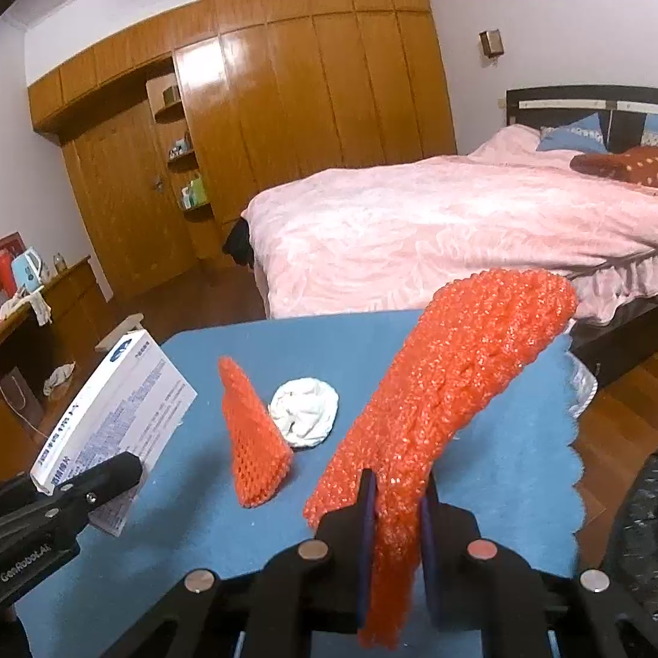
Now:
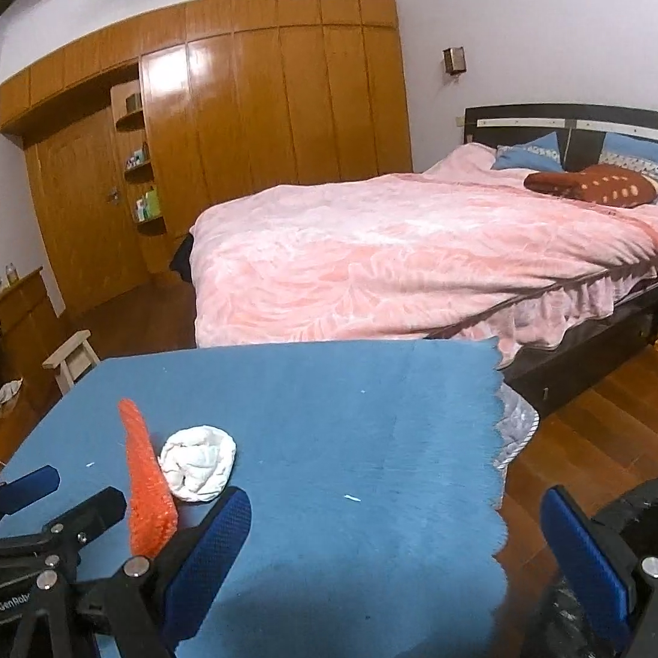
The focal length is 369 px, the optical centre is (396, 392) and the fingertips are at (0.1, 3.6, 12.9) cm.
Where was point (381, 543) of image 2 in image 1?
[481, 473]
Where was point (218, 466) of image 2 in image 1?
[324, 414]
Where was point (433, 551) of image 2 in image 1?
[525, 480]
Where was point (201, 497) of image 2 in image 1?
[307, 442]
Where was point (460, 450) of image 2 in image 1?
[541, 398]
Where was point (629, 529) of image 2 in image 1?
out of view
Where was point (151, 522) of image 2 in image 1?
[264, 463]
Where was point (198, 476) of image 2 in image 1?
[307, 422]
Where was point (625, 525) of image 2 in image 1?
out of view
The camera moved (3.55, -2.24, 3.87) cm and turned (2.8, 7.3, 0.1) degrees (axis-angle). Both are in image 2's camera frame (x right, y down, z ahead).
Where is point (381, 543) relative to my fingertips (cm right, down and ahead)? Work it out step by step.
Same point in image 1: (481, 473)
Lens distortion: too large to triangulate
Estimated depth: about 20.8 cm
Right of the camera: about -0.9 cm
Down from the camera: about 9.1 cm
From the fingertips = (right, down, depth) - fingertips = (-0.9, 9.1, 20.8) - (0.1, 3.6, 12.9) = (-1.0, 5.5, 7.9) cm
Is that point where the fingertips would close? no
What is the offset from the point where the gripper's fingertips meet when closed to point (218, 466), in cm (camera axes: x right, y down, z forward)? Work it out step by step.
Same point in image 1: (324, 414)
Lens distortion: too large to triangulate
Estimated depth: about 23.9 cm
Right of the camera: about -12.8 cm
Down from the camera: about 5.3 cm
From the fingertips = (right, down, depth) - fingertips = (-12.8, 5.3, 23.9) - (0.1, 3.6, 12.9) = (-12.9, 1.7, 11.0) cm
Is that point where the fingertips would close? no
